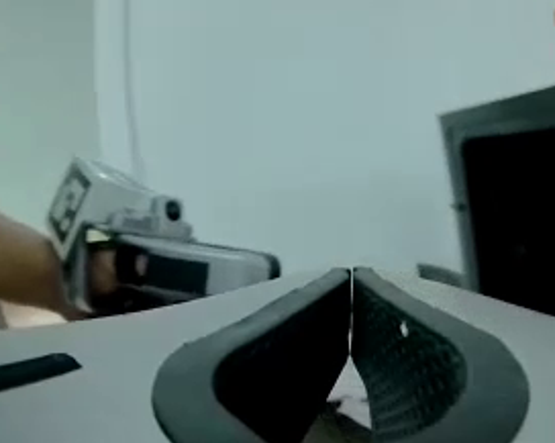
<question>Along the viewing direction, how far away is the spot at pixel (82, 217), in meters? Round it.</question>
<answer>Depth: 0.23m.</answer>
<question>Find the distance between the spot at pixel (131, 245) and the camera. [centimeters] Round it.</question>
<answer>The depth is 20cm.</answer>
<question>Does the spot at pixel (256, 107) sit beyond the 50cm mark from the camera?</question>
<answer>yes</answer>
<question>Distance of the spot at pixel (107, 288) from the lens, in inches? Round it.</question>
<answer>Maybe 9in.</answer>
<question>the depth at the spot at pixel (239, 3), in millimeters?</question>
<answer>Depth: 819mm.</answer>
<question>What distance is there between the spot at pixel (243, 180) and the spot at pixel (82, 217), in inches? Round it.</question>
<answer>I get 28in.</answer>
